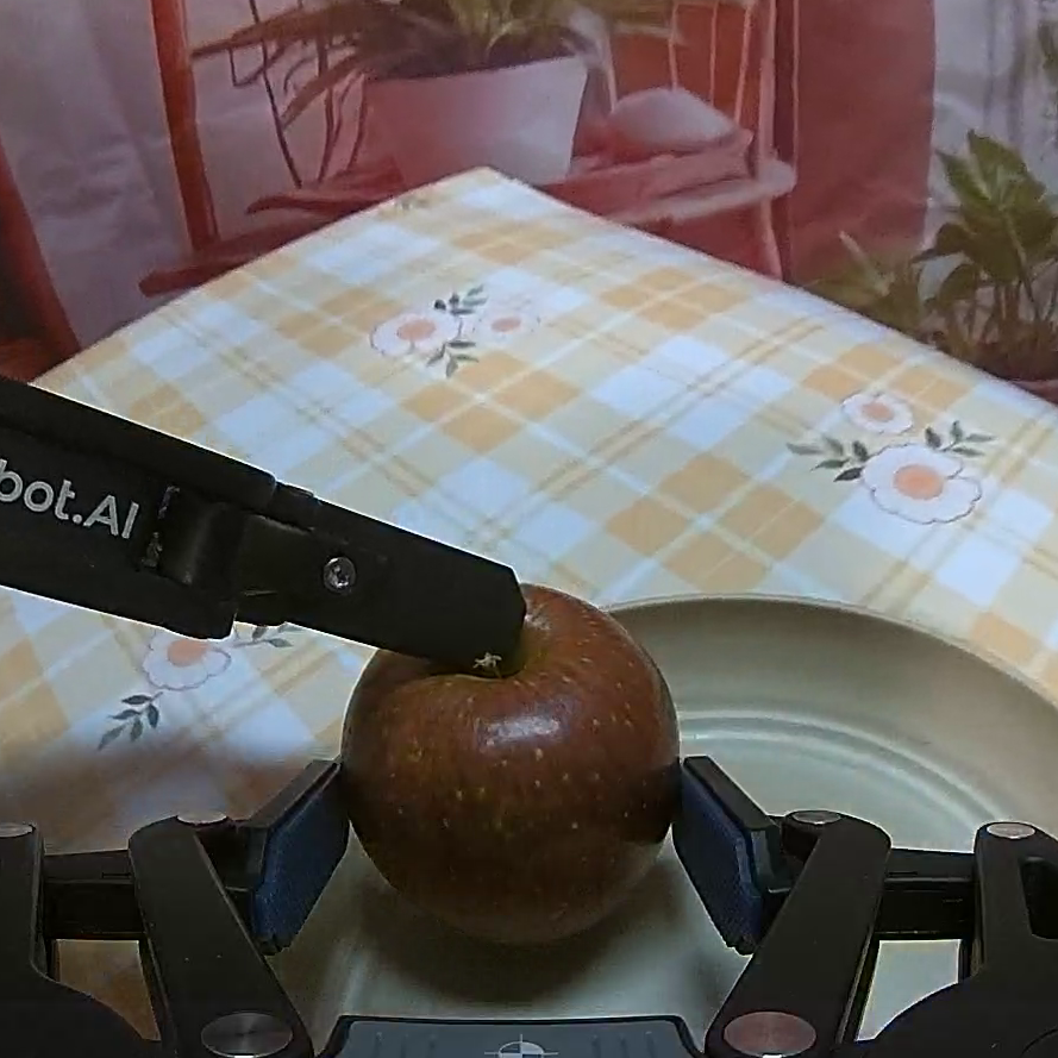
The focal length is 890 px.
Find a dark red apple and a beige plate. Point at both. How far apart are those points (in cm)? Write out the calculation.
Dark red apple: pixel (514, 801), depth ≈ 12.3 cm
Beige plate: pixel (878, 720), depth ≈ 18.6 cm
Difference in the image plane ≈ 8.2 cm
Depth difference = 18.6 - 12.3 = 6.3 cm
Straight-line distance = √(difference in the image plane² + depth difference²) = √(8.2² + 6.3²) = 10.3 cm
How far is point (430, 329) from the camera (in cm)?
37.2
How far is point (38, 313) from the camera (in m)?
0.57
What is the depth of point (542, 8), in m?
0.47
